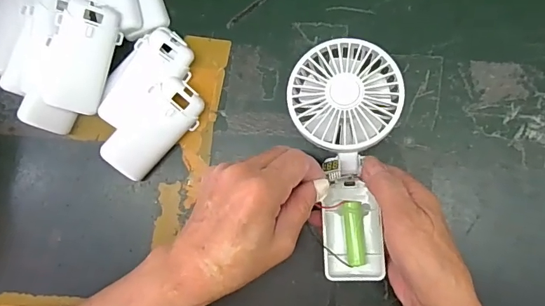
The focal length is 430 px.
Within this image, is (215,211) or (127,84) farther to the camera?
(127,84)

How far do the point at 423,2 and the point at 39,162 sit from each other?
1.247 ft

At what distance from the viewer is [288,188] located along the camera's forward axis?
0.904 ft

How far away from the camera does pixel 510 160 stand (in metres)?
0.350

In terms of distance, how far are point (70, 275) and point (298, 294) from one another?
20.7cm

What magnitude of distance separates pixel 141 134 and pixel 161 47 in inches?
3.03

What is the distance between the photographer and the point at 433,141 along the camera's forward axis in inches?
14.12

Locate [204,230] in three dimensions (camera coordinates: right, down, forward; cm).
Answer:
(-4.4, 5.0, 27.6)

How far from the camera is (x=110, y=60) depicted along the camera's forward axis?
1.230 ft

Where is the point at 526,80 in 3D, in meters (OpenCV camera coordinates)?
(0.210, -0.060, 0.353)

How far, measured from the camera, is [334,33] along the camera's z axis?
0.379 metres

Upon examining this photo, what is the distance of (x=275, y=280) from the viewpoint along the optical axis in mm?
366

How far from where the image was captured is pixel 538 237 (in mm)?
343

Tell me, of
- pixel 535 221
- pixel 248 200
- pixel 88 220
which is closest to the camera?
pixel 248 200

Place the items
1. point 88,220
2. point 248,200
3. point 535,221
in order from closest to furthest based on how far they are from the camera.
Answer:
point 248,200 → point 535,221 → point 88,220

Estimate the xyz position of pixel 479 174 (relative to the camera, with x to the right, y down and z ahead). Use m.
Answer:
(0.171, 0.018, 0.353)

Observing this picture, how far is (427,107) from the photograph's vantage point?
0.362 m

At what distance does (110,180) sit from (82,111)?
0.220 ft

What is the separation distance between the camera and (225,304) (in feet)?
1.217

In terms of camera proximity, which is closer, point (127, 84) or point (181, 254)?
point (181, 254)

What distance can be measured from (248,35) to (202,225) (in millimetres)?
191

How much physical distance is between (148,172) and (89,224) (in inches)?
2.93
